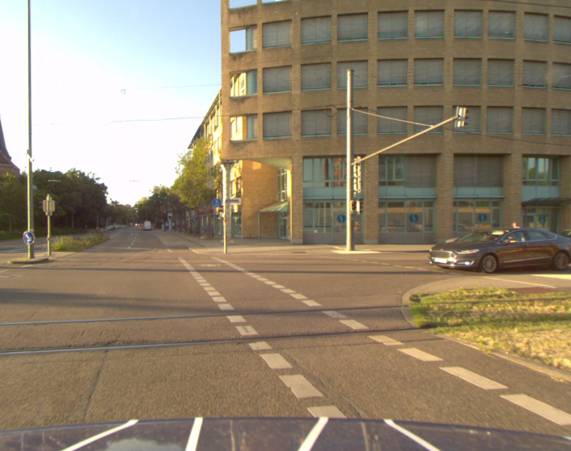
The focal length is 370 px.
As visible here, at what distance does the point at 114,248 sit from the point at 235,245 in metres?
9.67

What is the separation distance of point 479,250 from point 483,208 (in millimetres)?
20900

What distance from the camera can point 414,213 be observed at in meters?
31.3

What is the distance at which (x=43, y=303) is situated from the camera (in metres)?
7.10

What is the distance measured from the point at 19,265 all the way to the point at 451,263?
17063 millimetres

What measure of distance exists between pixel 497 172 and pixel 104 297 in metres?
32.3

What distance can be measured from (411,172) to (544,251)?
1777cm

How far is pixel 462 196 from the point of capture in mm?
31992

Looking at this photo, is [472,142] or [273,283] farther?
[472,142]

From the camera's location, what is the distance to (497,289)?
10.1 m

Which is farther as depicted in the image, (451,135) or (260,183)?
(260,183)

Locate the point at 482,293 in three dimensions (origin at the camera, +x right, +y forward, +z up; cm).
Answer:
(414, 942, -152)

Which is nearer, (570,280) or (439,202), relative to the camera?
(570,280)

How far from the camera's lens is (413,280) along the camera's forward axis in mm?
11472

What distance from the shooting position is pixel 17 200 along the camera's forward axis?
48.3 m

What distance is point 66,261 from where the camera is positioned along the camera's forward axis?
1641 centimetres

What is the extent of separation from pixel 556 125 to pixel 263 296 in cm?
3478

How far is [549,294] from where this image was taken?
973 centimetres

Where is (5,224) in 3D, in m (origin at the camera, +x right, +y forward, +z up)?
(-51.93, 58.77, 0.37)

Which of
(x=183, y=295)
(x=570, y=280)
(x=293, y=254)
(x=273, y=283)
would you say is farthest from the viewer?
(x=293, y=254)

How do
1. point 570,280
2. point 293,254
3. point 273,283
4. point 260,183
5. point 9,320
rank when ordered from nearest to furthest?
1. point 9,320
2. point 273,283
3. point 570,280
4. point 293,254
5. point 260,183

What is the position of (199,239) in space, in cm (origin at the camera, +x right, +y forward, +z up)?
(-919, 3745, -151)

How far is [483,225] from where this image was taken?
32.7m
